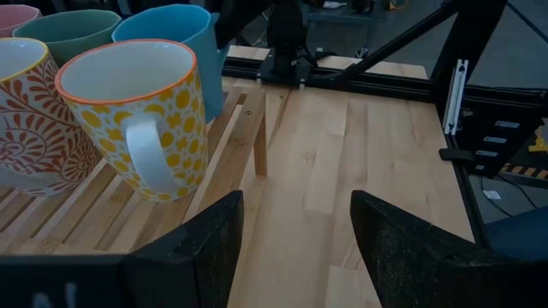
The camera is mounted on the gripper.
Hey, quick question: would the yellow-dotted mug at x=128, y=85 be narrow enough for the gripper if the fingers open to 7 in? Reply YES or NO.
YES
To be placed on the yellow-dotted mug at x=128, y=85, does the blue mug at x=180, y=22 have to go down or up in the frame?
Down
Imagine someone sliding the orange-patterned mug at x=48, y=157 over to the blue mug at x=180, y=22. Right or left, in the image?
Right
